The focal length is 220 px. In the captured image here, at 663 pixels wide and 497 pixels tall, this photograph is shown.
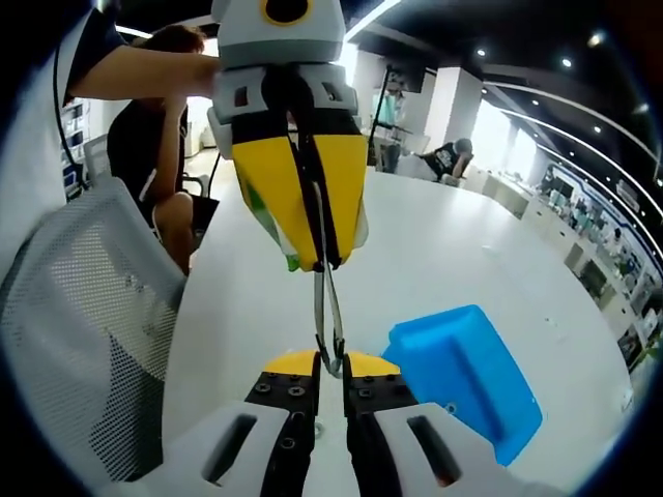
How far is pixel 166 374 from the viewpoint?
0.441 ft

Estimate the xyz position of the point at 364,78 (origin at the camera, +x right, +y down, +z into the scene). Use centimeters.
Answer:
(54.3, -305.4, 287.6)

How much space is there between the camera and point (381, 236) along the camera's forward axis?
38.0cm

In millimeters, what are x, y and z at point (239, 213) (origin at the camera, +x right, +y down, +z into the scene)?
(-168, -73, 367)

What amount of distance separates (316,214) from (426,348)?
20.0 centimetres

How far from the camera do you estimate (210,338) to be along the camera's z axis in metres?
0.179

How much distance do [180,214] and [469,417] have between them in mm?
730

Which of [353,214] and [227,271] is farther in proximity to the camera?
[227,271]

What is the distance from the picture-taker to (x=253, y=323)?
0.670ft

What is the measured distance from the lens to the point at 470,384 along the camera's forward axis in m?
0.171

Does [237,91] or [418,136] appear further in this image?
[418,136]

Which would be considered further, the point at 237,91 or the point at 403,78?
the point at 403,78

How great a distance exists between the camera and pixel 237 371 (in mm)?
161

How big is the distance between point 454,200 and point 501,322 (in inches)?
21.86

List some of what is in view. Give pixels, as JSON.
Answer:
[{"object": "tweezers", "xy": [328, 347]}]

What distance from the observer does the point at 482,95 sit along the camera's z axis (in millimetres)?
2775

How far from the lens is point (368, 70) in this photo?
280.0 centimetres

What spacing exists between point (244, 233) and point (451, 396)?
349 millimetres
